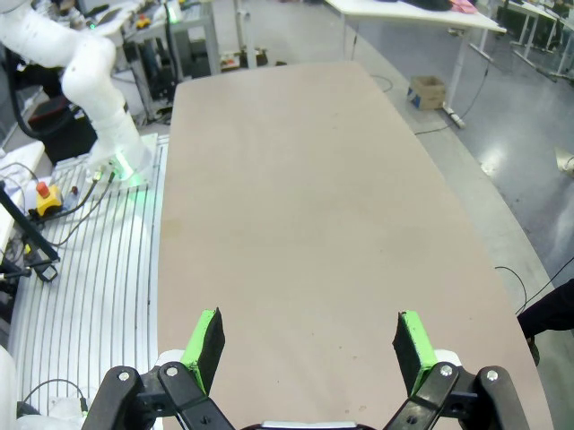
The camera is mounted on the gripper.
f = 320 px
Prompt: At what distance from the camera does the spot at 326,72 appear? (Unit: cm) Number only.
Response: 94.2

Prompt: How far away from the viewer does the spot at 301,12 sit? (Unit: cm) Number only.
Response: 398.1

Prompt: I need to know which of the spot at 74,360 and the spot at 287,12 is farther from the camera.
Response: spot at 287,12

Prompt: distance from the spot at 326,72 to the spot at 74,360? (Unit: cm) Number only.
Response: 105.8

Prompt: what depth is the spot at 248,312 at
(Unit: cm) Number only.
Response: 49.7

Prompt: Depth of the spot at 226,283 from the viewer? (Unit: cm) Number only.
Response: 52.8

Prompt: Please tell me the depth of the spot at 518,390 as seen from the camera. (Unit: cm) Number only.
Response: 38.1

